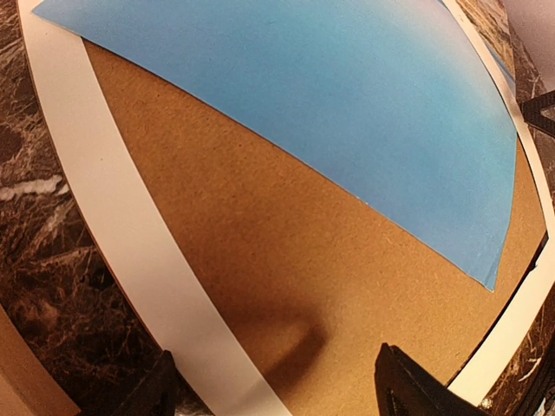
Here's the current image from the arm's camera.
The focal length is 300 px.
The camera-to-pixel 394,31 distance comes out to 5.9 inches.
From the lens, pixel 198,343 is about 3.9 inches away.
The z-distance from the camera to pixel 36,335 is 3.2 inches.
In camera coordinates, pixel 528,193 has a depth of 7.1 inches.
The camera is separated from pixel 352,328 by 4.7 inches.
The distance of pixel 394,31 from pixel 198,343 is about 7.7 inches.
